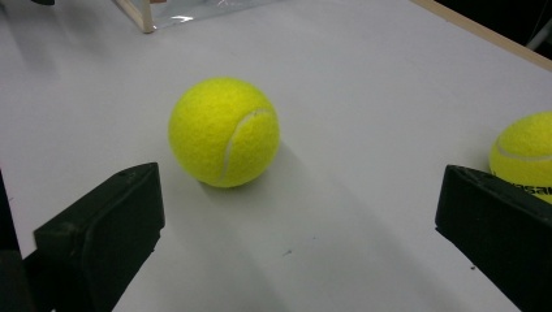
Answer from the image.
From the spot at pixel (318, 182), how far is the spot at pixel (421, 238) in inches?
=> Roughly 3 inches.
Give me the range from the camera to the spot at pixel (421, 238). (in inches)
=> Roughly 7 inches.
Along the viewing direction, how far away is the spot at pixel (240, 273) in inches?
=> Roughly 6 inches.
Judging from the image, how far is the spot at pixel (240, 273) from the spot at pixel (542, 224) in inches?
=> Roughly 5 inches.
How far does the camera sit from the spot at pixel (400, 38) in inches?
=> Roughly 13 inches.
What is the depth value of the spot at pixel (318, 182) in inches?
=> Roughly 8 inches.
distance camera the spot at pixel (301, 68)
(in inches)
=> Roughly 11 inches.
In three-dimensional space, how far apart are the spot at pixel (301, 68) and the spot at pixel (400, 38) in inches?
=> Roughly 6 inches.
